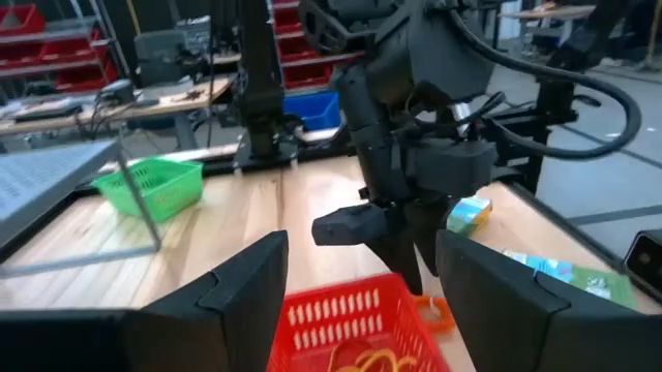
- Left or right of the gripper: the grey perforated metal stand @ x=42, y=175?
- From what I can see, left.
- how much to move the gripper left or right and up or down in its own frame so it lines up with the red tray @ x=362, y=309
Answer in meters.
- It's 0.01 meters right and 0.13 meters down in the gripper's frame.
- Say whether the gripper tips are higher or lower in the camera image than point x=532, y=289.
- In the camera image, the gripper tips appear higher than point x=532, y=289.
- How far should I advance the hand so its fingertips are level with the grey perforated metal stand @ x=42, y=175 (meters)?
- That'd be 0.19 meters.
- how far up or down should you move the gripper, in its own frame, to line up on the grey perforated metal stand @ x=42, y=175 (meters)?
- Move the gripper 0.04 meters down.
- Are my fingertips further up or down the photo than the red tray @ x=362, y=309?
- The fingertips are further up in the photo.
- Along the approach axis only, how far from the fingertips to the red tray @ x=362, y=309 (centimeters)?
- About 13 centimeters along the axis.
